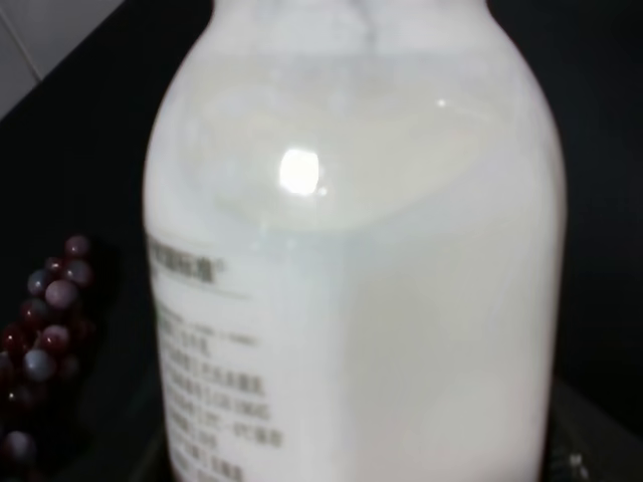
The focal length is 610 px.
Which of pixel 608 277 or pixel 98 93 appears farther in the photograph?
pixel 98 93

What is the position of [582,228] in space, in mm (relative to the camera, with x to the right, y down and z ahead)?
(166, -7, 393)

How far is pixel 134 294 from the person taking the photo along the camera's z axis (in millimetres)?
422

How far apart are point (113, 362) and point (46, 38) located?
0.322m

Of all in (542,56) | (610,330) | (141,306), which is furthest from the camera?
(542,56)

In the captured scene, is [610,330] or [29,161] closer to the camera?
[610,330]

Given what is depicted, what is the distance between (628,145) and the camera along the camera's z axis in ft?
1.389

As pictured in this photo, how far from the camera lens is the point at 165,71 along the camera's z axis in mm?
536

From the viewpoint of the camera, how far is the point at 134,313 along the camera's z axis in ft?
1.360

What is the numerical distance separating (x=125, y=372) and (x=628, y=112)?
38.7 centimetres

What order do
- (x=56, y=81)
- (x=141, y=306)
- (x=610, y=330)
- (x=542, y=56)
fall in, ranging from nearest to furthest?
(x=610, y=330), (x=141, y=306), (x=542, y=56), (x=56, y=81)

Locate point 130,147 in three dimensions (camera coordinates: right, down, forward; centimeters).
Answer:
(-15.4, -7.4, 49.4)

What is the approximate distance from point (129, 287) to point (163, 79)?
7.93 inches

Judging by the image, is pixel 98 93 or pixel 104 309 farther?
pixel 98 93

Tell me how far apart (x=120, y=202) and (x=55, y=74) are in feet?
0.542

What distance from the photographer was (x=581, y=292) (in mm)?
371

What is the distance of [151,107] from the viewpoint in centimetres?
51.6

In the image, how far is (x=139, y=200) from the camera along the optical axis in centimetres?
46.5

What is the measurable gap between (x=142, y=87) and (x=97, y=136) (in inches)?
2.34

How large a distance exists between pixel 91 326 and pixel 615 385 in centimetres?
32.1

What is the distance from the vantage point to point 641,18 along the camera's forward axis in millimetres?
484

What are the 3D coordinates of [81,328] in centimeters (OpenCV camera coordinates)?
(-15.5, 5.8, 39.8)

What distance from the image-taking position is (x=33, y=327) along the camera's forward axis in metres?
0.387
